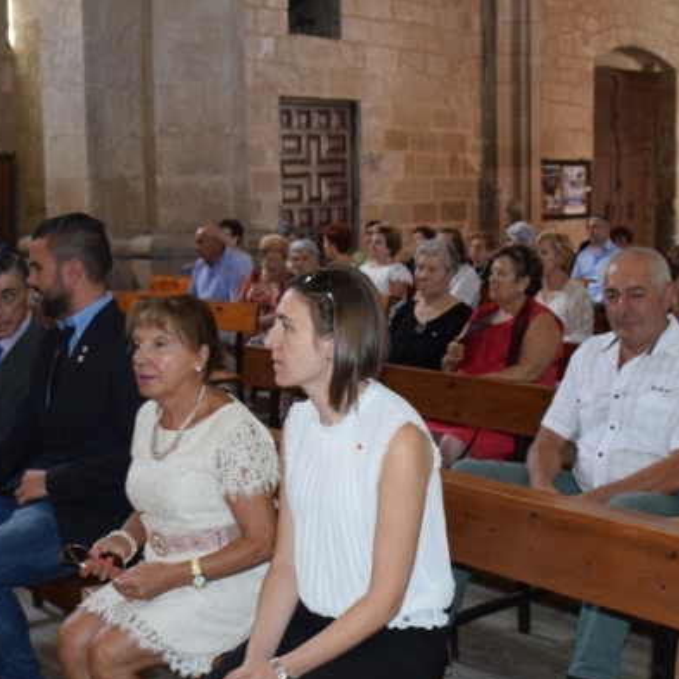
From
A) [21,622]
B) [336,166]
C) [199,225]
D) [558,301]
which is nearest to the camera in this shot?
[21,622]

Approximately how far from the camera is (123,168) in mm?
9863

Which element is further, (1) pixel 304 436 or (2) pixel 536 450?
(2) pixel 536 450

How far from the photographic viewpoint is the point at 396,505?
7.80ft

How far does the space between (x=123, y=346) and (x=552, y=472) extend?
1389 mm

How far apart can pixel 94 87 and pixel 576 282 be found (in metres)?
4.85

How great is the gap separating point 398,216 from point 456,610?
914 cm

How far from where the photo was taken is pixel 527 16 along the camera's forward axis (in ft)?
43.4

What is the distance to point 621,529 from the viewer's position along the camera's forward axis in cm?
258

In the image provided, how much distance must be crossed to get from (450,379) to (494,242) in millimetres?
8651

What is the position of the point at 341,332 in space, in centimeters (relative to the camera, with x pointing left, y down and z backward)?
(0, -1, -248)

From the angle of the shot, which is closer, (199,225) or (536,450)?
(536,450)

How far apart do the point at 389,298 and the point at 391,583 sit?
18.0 ft

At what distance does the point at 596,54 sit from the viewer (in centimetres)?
1475

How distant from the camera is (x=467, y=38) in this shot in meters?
13.2

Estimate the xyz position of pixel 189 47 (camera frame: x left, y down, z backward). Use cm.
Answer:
(121, -236, -967)

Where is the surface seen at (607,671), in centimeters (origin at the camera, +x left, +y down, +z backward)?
(-70, 87, -312)

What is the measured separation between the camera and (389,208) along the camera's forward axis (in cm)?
1260

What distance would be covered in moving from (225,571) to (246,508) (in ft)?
0.51

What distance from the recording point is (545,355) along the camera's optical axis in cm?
486

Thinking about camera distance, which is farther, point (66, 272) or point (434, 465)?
point (66, 272)

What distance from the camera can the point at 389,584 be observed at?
2.38 metres

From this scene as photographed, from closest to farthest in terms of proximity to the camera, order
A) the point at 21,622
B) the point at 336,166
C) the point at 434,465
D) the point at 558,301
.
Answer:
the point at 434,465 → the point at 21,622 → the point at 558,301 → the point at 336,166
